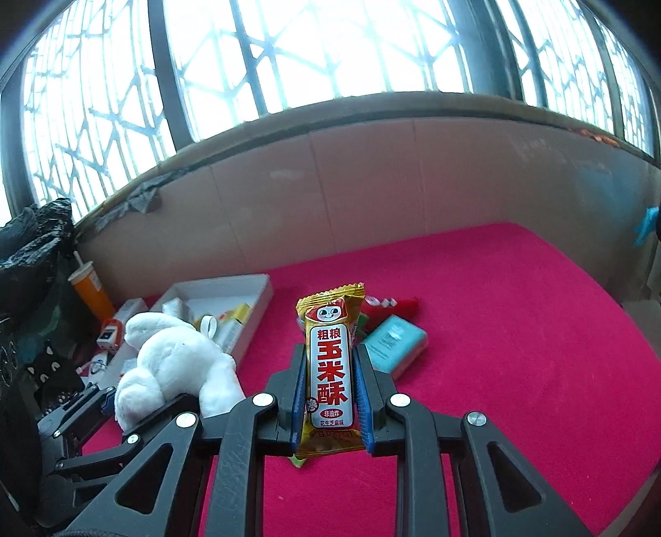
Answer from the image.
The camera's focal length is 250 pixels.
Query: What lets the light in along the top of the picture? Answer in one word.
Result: Windows
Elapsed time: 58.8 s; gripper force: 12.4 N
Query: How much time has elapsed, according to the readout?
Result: The elapsed time is 58.8 s.
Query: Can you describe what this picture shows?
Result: A black gripper holds a wrapped snack above a bright pink-red surface, with a white plush toy, a white tray and other small items nearby and windows behind.
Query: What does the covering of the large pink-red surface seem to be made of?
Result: It seems to be made of fabric.
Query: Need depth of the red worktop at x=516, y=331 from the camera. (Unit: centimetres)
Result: 25.8
